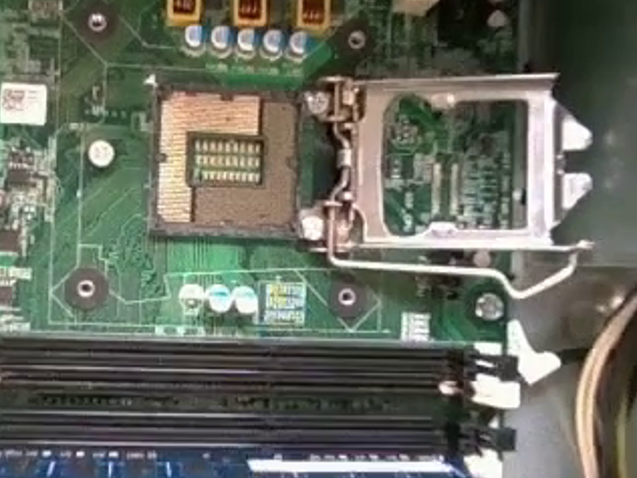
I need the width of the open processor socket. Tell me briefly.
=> Approximately 3.8 centimeters.
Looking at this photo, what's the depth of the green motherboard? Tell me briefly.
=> About 22.4 centimeters.
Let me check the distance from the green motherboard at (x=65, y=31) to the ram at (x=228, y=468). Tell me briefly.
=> About 12.9 centimeters apart.
